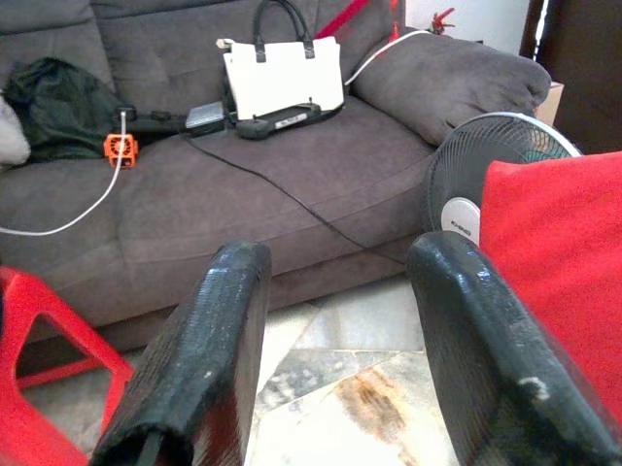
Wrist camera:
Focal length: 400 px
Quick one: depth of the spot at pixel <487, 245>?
47.6 cm.
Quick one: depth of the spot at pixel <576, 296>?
34.9 cm.
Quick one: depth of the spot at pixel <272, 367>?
91.8 cm.
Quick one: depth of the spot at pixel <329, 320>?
100.9 cm.
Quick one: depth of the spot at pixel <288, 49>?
97.5 cm.
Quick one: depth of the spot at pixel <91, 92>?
96.4 cm.
